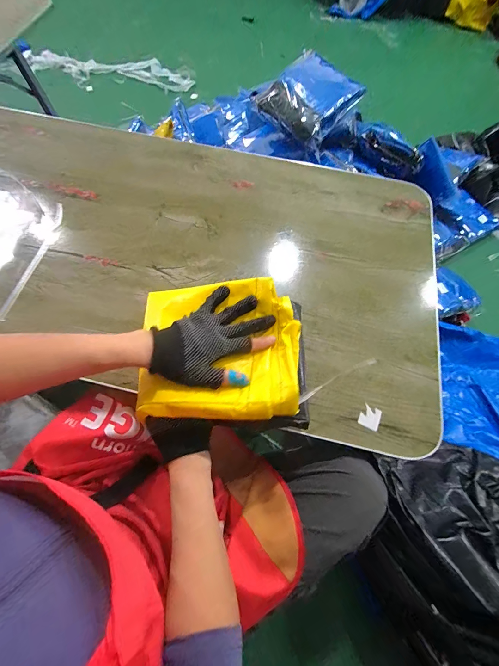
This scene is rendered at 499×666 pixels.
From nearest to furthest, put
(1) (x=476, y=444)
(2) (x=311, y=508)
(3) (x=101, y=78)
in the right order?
1. (2) (x=311, y=508)
2. (1) (x=476, y=444)
3. (3) (x=101, y=78)

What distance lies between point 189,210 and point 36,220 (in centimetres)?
30.2

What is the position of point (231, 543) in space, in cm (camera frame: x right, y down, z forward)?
(-2.5, 28.6, 37.6)

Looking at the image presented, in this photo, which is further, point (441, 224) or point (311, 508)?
point (441, 224)

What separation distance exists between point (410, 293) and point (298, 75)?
710 mm

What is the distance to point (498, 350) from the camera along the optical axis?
865 mm

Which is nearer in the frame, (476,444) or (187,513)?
(187,513)

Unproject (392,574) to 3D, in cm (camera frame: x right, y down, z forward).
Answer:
(28.6, 48.4, 55.5)

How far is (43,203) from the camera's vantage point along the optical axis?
560 millimetres

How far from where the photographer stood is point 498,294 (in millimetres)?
1194

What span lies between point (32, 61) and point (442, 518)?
2.549 metres

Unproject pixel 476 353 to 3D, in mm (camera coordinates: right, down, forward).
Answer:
(718, 65, 873)

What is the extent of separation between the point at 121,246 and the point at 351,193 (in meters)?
0.505

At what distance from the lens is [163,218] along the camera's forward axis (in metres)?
0.581

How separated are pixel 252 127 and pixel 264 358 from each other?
0.884 m

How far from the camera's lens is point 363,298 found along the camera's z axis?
51.5 cm

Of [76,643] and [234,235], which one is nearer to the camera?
[76,643]

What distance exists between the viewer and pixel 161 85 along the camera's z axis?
4.913ft

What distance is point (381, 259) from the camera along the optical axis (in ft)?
1.800

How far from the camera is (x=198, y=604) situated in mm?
281

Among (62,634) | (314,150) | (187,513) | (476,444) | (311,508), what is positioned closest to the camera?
(62,634)

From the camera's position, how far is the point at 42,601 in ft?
0.576

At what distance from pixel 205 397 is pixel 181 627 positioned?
0.221m
